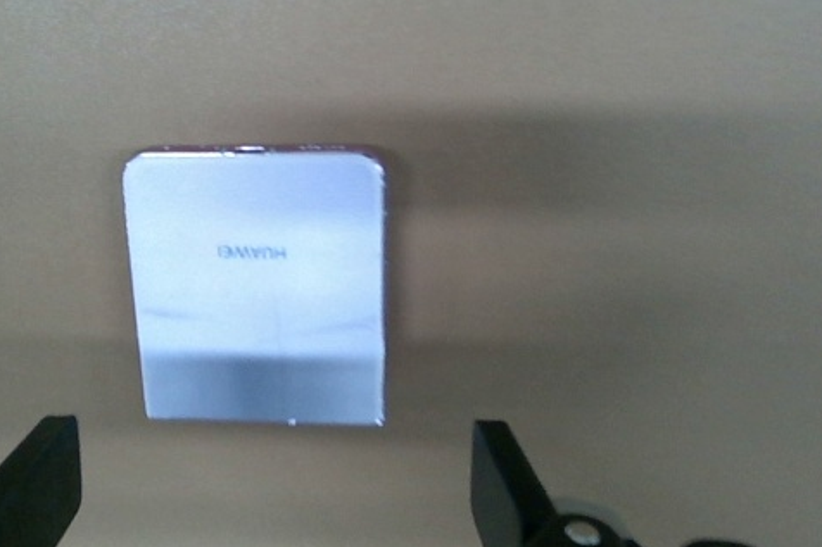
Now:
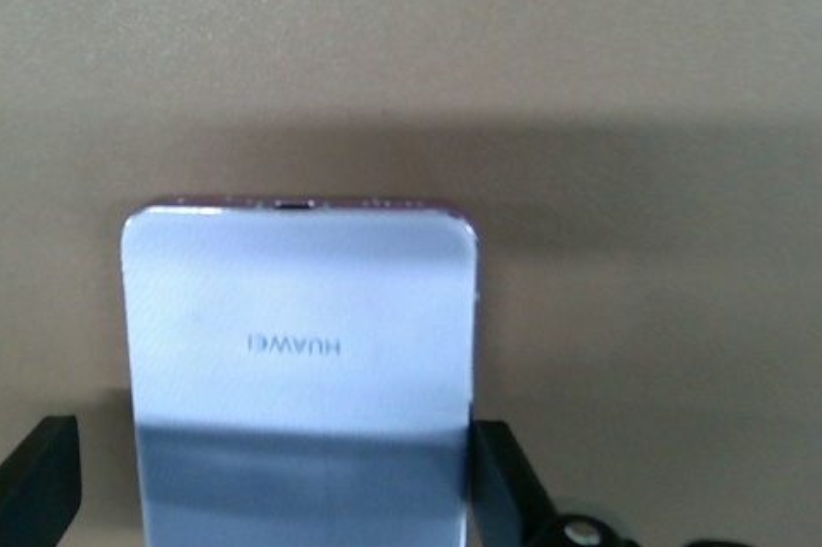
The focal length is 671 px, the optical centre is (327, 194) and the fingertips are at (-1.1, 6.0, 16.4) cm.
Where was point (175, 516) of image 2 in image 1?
[168, 391]
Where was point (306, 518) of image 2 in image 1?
[265, 388]
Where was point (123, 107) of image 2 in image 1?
[121, 79]
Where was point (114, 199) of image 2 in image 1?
[116, 150]
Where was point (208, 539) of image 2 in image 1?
[193, 406]
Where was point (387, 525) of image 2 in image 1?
[326, 389]
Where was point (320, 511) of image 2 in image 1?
[275, 380]
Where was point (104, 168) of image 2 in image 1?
[108, 126]
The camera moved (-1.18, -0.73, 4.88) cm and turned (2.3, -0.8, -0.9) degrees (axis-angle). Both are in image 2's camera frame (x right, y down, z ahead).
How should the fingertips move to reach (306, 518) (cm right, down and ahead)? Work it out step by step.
Same point in image 1: (265, 388)
Lens distortion: small
Corrected for the turn = (265, 388) rotated by (-2.3, 0.8, 0.9) degrees = (270, 416)
Shift in y = 416 − 518 = -102 px
Pixels from centre = 416 − 194 = 222 px
Depth = (focal length × move down − pixels from centre × move ahead) ÷ shift = (671 × (-0.73) − 222 × 4.88) ÷ (-102) = (-489.83 − 1083.36) ÷ (-102) = -1573.19 ÷ (-102) = 15.4 cm
Right of the camera = (x − centre x) × depth ÷ focal length = (306 − 327) × 15.4 ÷ 671 = -0.5 cm
Down from the camera = (y − centre y) × depth ÷ focal length = (518 − 194) × 15.4 ÷ 671 = 7.4 cm
Offset = (right, down, depth) − fingertips = (-0.5, 7.4, 15.4) − (-1.1, 6.0, 16.4) = (0.6, 1.4, -1.0) cm
If I closed now, would that point be between the fingertips? maybe
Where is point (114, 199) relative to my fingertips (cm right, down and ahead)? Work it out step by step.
Same point in image 1: (116, 150)
Lens distortion: small
Corrected for the turn = (116, 150) rotated by (-2.3, 0.8, 0.9) degrees = (127, 174)
Shift in y = 174 − 199 = -25 px
Pixels from centre = 174 − 194 = -20 px
Depth = (focal length × move down − pixels from centre × move ahead) ÷ shift = (671 × (-0.73) − (-20) × 4.88) ÷ (-25) = (-489.83 − (-97.6)) ÷ (-25) = -392.23 ÷ (-25) = 15.7 cm
Right of the camera = (x − centre x) × depth ÷ focal length = (114 − 327) × 15.7 ÷ 671 = -5.0 cm
Down from the camera = (y − centre y) × depth ÷ focal length = (199 − 194) × 15.7 ÷ 671 = 0.1 cm
Offset = (right, down, depth) − fingertips = (-5.0, 0.1, 15.7) − (-1.1, 6.0, 16.4) = (-3.9, -5.9, -0.7) cm
If I closed now, would that point be between the fingertips? no
